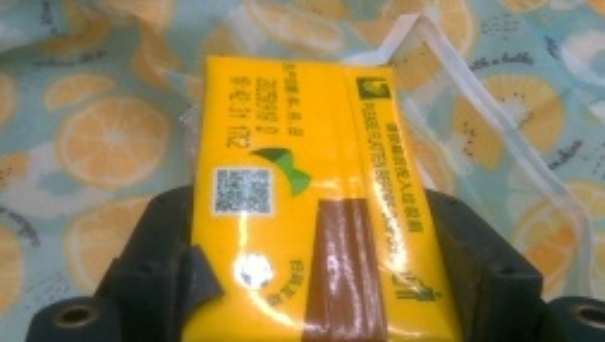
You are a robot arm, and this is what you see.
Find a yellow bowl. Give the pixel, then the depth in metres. I can't see the yellow bowl here.
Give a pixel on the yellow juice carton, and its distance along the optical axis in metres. [302, 252], 0.081 m
